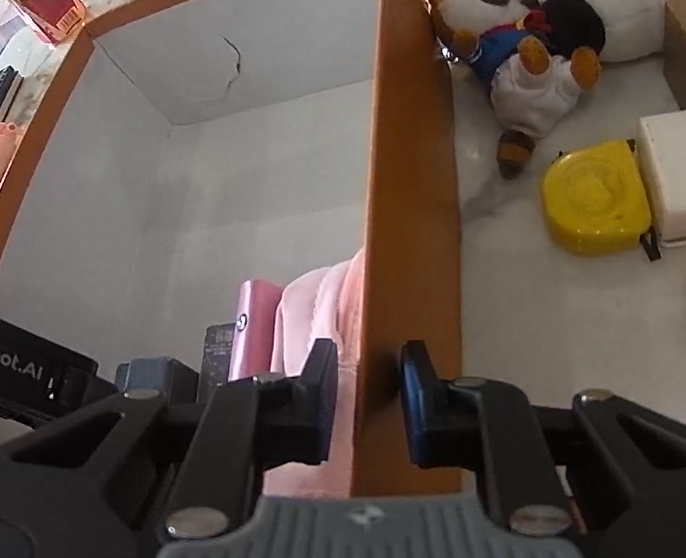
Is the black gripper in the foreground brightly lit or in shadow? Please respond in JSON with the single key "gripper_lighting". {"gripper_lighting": "in shadow"}
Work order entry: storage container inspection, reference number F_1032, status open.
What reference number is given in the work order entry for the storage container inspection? The reference number given is F_1032.
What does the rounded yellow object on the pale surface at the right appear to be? A tape measure
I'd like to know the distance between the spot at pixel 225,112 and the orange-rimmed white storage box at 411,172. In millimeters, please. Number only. 240
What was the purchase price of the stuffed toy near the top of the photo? Cannot be determined from the photo
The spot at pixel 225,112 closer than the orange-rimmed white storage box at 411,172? no
